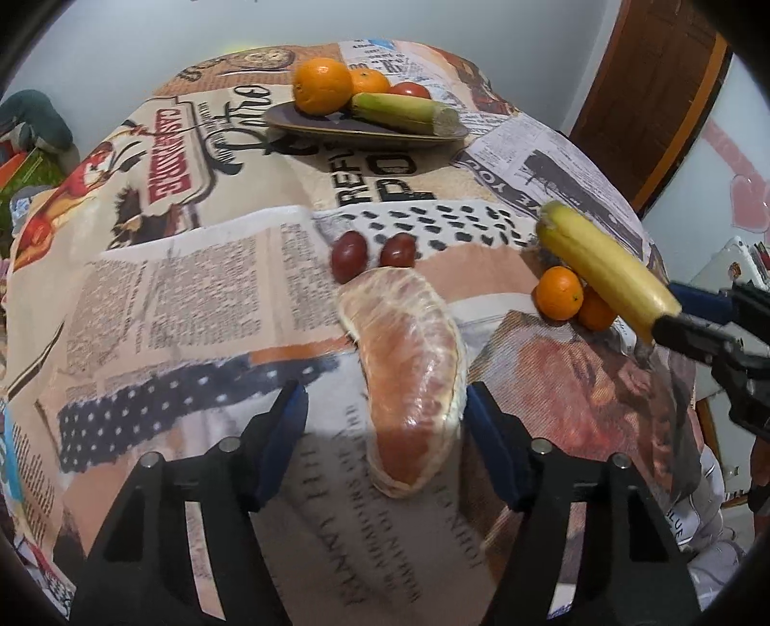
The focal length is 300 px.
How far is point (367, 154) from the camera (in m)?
0.22
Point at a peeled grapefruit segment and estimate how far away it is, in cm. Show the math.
Pixel: (414, 371)
Opposite edges: (367, 387), (467, 367)
Span in the image = √((467 − 367)² + (387 − 367)²) = 102 px
Physical span ≈ 4.2 cm
Distance = focal length × physical span / span in the image = 300 × 4.2 / 102 = 12.4 cm
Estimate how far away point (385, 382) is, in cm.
11.7
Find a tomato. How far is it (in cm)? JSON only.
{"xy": [409, 89], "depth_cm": 25.0}
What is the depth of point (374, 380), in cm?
12.0
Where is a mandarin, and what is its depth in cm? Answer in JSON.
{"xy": [369, 81], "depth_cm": 25.0}
